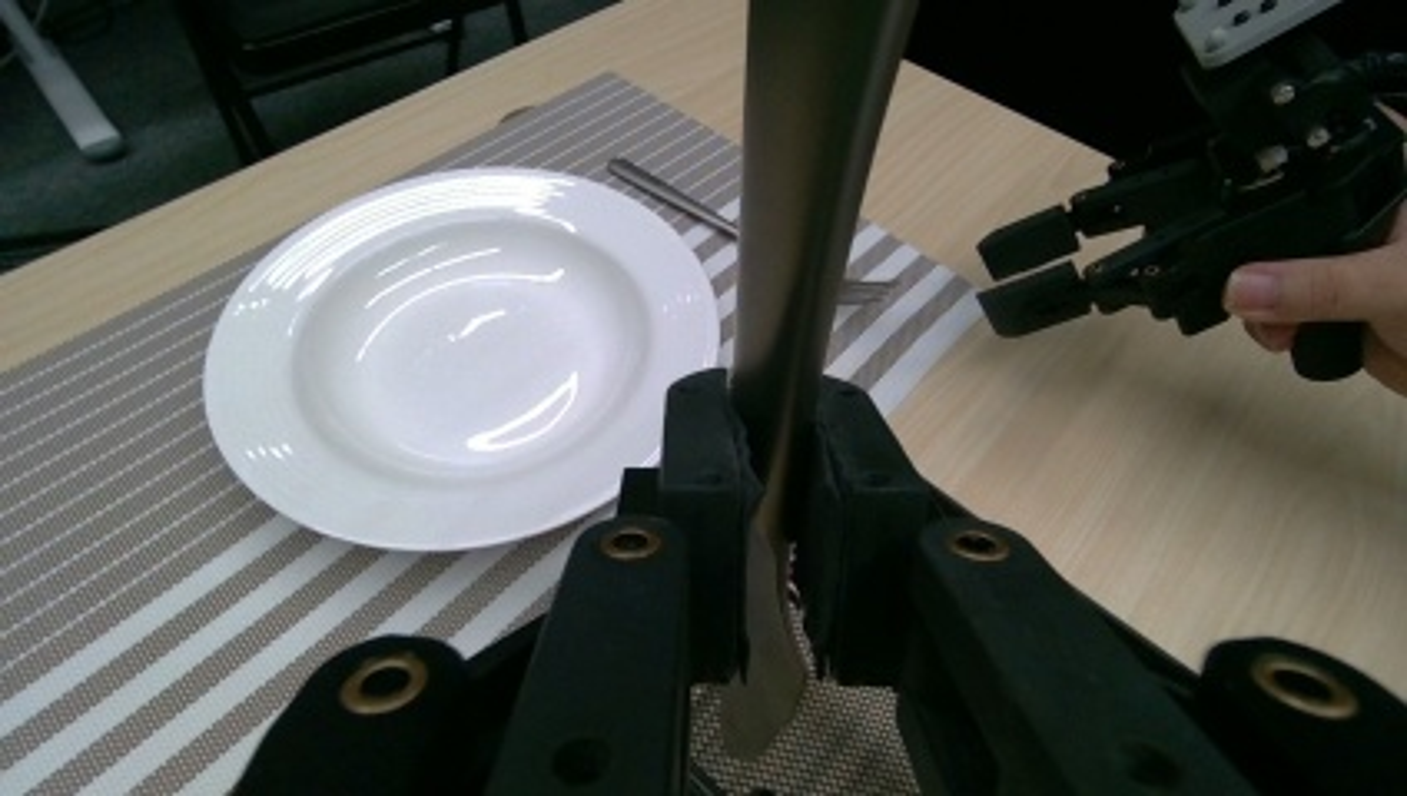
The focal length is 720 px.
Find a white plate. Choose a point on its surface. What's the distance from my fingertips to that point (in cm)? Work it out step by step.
Where the fingertips would meet: at (765, 446), depth ≈ 11.4 cm
White plate: at (462, 333), depth ≈ 33.9 cm
Ahead = object depth − fingertip depth = 33.9 − 11.4 = 22.5 cm
Right of the fingertips ≈ -12.3 cm
Down from the fingertips ≈ -3.8 cm
Total distance = √(ahead² + right² + down²) = √(22.5² + (-12.3)² + (-3.8)²) = 25.9 cm
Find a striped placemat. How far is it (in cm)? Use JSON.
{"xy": [184, 605], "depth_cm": 26.6}
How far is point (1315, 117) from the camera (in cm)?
22.9
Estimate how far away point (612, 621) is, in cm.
6.1
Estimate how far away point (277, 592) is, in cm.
27.0
